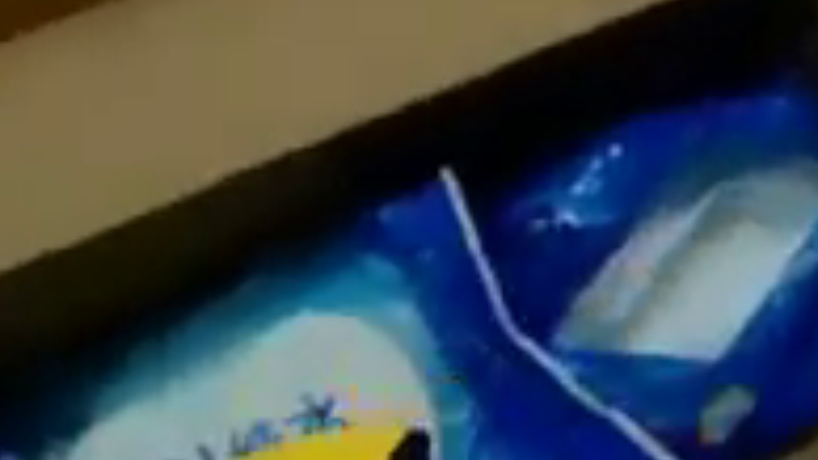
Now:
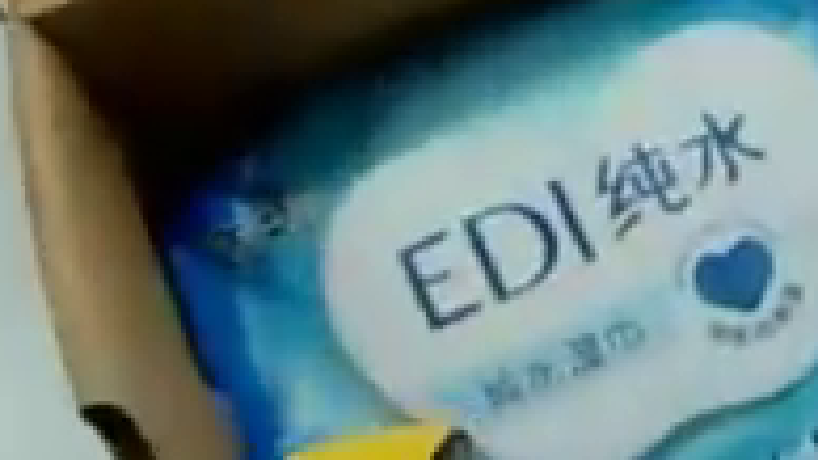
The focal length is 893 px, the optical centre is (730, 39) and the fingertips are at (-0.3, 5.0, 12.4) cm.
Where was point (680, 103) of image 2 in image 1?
[296, 381]
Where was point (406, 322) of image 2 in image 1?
out of view
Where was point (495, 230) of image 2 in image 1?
out of view
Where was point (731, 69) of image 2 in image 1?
[335, 350]
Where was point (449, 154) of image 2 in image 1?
[141, 417]
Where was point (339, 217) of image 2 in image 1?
out of view
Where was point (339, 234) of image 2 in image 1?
out of view
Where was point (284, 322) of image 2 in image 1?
out of view
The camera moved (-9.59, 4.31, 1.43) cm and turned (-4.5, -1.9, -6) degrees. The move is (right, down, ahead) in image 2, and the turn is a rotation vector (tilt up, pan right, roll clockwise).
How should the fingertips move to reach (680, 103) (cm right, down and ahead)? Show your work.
Match in image 1: (296, 381)
Lens distortion: too large to triangulate
Estimated depth ≈ 17.7 cm
Right of the camera = (x - centre x) · depth / focal length = (680 - 730) · 17.7 / 893 = -1.0 cm
Down from the camera = (y - centre y) · depth / focal length = (103 - 39) · 17.7 / 893 = 1.3 cm
Offset = (right, down, depth) - fingertips = (-1.0, 1.3, 17.7) - (-0.3, 5.0, 12.4) = (-0.7, -3.7, 5.3) cm
Would closing now pinch that exact spot? no
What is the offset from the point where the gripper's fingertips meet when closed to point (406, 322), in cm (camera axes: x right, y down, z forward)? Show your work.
Match in image 1: out of view, so can't triangulate
Estimated depth ≈ 15.5 cm
Right of the camera ≈ -6.1 cm
Down from the camera ≈ 5.4 cm
Offset = (right, down, depth) - fingertips = (-6.1, 5.4, 15.5) - (-0.3, 5.0, 12.4) = (-5.8, 0.4, 3.1) cm
Would closing now pinch that exact spot? no
